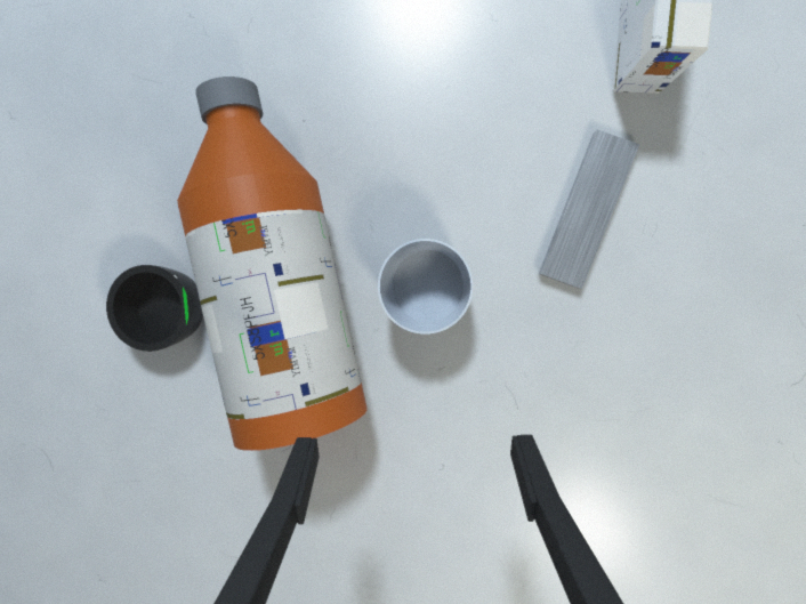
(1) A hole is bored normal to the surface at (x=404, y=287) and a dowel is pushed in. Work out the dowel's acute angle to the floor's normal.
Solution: 0 deg
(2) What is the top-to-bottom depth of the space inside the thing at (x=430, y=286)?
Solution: 3 centimetres
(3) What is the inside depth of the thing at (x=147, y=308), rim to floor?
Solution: 2 centimetres
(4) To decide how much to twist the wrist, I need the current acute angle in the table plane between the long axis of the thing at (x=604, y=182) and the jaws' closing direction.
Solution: 69 deg
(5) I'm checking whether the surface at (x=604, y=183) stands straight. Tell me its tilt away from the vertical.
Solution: 90 deg
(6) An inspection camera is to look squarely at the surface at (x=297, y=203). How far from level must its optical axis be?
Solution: 34 deg
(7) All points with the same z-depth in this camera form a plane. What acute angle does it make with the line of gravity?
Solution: 84 deg
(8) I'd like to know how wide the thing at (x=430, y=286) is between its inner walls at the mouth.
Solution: 5 centimetres
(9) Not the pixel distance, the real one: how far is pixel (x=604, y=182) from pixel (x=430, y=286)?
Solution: 11 centimetres
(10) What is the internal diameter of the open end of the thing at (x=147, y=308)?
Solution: 4 centimetres
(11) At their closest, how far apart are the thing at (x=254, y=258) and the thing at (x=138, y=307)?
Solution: 2 centimetres
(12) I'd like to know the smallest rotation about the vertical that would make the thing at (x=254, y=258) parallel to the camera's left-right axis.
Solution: 78 deg
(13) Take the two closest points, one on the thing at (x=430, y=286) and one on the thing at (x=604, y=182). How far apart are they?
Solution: 4 centimetres
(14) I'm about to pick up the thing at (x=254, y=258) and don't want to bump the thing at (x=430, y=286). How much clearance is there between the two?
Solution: 2 centimetres
